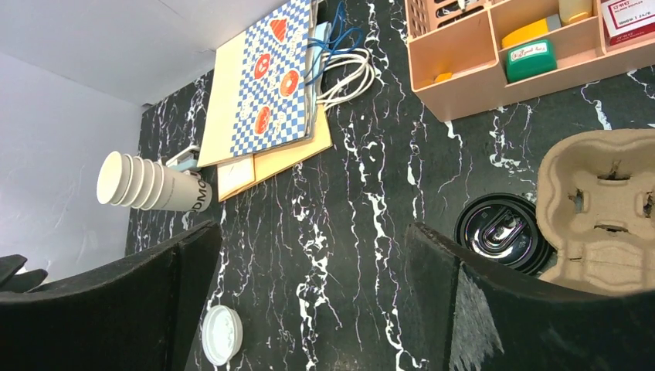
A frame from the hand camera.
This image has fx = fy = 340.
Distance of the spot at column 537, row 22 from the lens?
32.5 cm
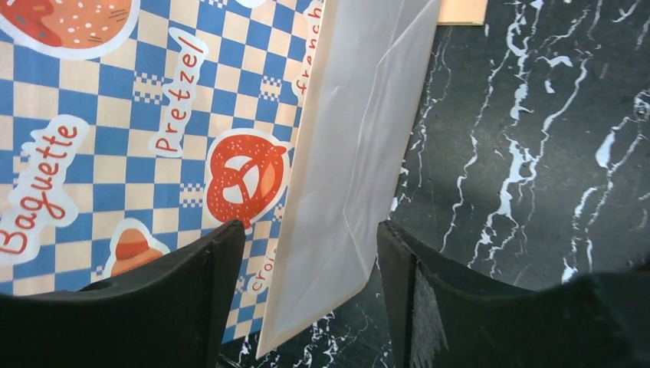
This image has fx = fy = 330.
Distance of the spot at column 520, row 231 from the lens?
27.4 cm
